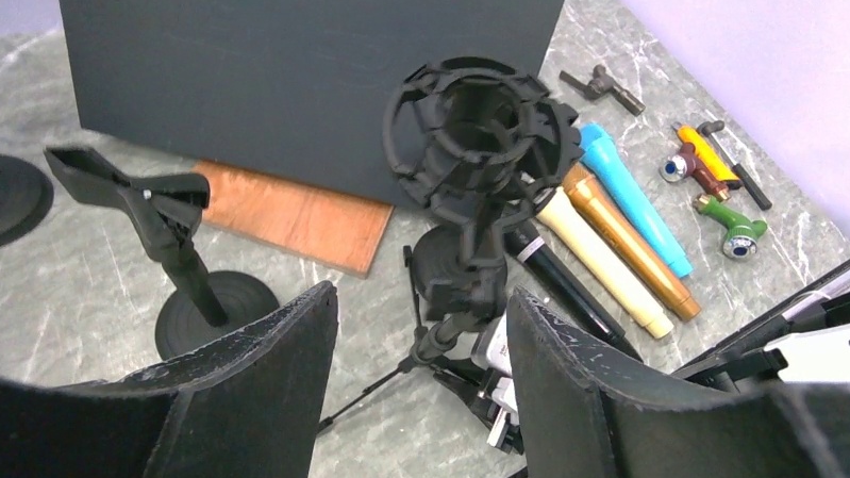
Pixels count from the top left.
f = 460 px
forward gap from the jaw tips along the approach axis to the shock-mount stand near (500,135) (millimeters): 146
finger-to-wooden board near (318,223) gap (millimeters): 374
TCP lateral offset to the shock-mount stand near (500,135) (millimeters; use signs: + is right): +41
